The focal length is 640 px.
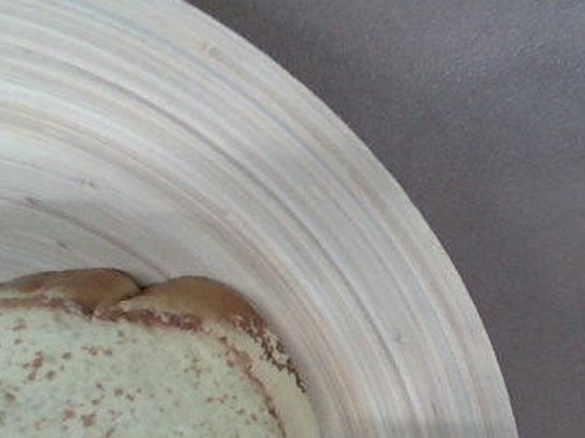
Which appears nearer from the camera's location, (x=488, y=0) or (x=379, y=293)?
(x=379, y=293)

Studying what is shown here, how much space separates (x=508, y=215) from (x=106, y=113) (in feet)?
0.355

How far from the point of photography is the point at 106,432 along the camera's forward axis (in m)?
0.144

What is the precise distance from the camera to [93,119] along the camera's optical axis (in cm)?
14.1

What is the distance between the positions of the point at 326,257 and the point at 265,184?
21 mm

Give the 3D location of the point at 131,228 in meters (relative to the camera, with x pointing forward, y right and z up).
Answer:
(0.151, -0.037, -0.003)

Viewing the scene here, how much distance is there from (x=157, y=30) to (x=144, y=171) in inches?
1.19

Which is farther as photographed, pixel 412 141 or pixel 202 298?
pixel 412 141

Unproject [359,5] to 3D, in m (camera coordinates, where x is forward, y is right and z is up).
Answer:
(0.171, 0.018, 0.055)

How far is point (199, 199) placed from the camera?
14.4 centimetres

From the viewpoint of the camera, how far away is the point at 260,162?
13.8 cm

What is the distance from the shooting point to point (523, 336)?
182 mm

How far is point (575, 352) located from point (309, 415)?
86 mm

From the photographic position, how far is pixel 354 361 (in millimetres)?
145

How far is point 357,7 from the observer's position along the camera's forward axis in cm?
17.1

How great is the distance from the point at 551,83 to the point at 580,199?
0.033 m

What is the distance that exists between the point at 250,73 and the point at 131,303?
57 millimetres

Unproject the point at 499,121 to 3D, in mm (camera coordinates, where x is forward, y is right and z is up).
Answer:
(173, 56, 26)

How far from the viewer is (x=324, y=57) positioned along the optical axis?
17.3 cm

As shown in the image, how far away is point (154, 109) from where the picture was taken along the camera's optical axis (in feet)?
0.453

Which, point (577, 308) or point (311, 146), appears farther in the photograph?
point (577, 308)
